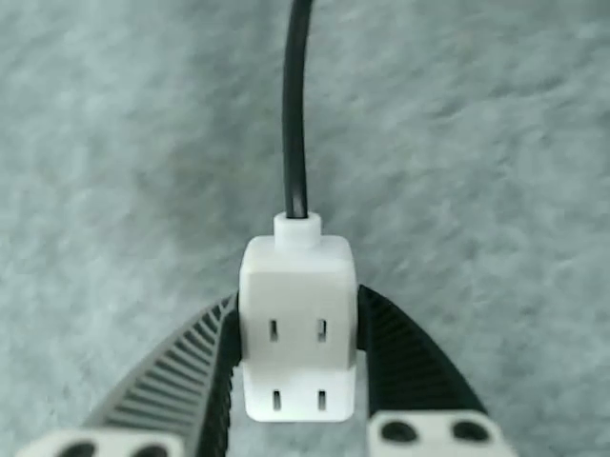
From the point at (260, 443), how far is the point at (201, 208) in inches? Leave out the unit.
3.8
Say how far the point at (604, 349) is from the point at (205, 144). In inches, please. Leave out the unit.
5.7
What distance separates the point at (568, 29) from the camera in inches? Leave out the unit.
4.5
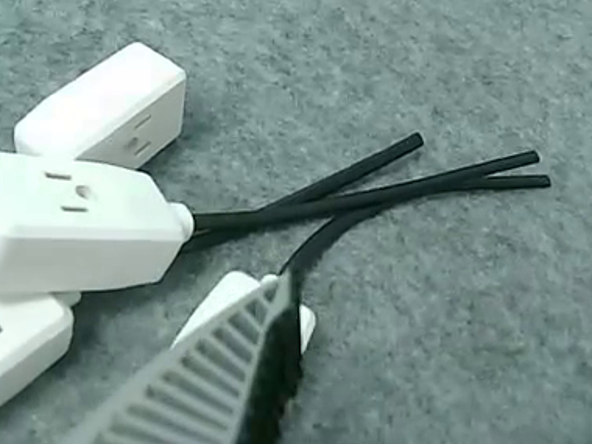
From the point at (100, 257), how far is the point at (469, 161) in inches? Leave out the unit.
4.9
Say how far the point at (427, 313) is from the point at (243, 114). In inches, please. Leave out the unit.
3.1
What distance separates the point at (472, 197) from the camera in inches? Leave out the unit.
8.6
